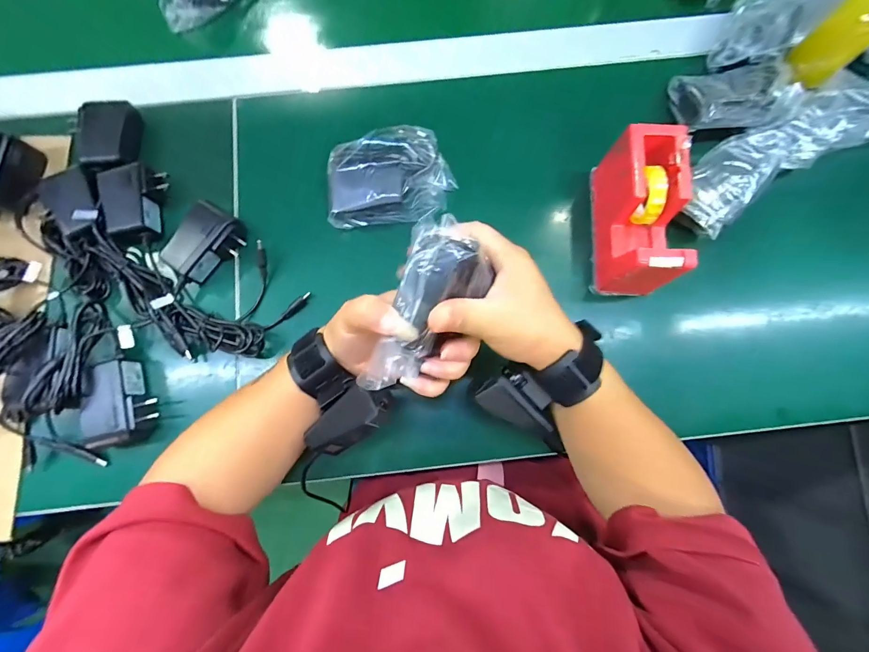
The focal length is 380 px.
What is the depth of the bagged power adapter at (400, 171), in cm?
36.0
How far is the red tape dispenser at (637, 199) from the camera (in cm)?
33.7
